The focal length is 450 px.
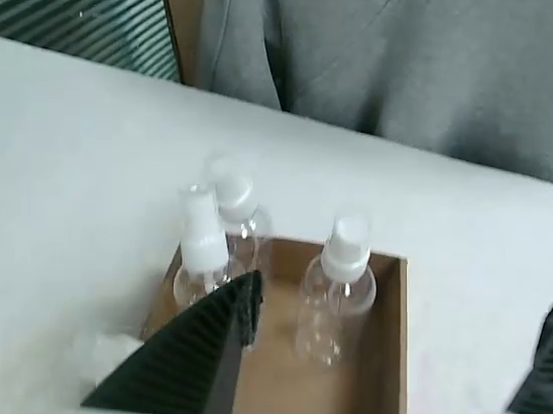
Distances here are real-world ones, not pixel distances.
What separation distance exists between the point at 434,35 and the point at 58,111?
1.142 ft

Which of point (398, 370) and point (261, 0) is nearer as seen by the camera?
point (398, 370)

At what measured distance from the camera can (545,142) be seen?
370 mm

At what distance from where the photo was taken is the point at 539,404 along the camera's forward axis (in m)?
0.079

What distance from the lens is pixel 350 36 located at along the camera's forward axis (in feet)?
1.243

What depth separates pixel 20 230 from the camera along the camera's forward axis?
0.359 meters

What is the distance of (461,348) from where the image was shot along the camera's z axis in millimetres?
301

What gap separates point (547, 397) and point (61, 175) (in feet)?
1.299

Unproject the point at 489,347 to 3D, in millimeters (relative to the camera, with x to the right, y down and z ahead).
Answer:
(144, 95, 300)

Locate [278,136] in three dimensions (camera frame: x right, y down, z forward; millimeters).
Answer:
(2, -69, 444)

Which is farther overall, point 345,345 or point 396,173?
point 396,173

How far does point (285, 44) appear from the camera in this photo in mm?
425

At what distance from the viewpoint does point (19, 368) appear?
0.943 ft

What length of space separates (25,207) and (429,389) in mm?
330

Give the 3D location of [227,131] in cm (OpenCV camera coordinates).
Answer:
(-4.8, -7.4, 44.8)

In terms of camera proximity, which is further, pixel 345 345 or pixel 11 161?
pixel 11 161

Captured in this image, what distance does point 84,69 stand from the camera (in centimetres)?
49.9

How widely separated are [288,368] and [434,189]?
0.202 meters

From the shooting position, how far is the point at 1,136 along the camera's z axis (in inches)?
16.77

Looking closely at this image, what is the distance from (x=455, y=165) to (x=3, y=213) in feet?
1.251

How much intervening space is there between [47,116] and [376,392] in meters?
0.383
